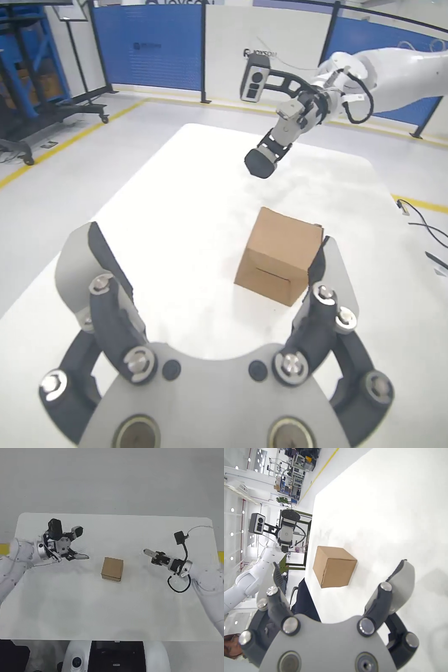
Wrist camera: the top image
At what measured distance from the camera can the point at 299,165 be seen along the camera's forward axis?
1.787 feet

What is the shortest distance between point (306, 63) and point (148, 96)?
2.20 m

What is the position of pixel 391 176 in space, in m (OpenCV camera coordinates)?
(1.505, -0.424, 1.798)

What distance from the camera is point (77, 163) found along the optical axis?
1572mm

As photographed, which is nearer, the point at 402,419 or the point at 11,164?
the point at 402,419

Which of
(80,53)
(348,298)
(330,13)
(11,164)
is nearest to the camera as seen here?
(348,298)

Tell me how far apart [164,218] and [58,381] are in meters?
0.30

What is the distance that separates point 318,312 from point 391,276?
335 mm

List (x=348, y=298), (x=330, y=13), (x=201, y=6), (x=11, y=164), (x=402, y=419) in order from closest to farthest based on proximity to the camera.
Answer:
(x=348, y=298)
(x=402, y=419)
(x=11, y=164)
(x=330, y=13)
(x=201, y=6)

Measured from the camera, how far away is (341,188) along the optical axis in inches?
19.18

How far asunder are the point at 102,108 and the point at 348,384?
2796 millimetres

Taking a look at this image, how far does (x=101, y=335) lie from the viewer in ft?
0.21

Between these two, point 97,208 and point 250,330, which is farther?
point 97,208

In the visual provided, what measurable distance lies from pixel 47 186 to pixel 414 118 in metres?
4.01

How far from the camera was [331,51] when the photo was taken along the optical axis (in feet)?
7.31

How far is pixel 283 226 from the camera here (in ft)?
0.84

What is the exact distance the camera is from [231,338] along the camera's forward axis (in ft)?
0.74

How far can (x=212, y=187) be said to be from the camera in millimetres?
432

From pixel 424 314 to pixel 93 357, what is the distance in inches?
15.72

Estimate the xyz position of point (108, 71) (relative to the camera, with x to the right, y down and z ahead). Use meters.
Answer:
(-1.741, -2.298, 2.894)

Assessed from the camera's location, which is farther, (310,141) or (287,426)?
(310,141)

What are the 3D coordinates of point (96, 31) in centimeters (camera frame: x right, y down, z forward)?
(-173.4, -263.6, 252.2)

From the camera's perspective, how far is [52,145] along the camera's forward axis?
175.6 centimetres
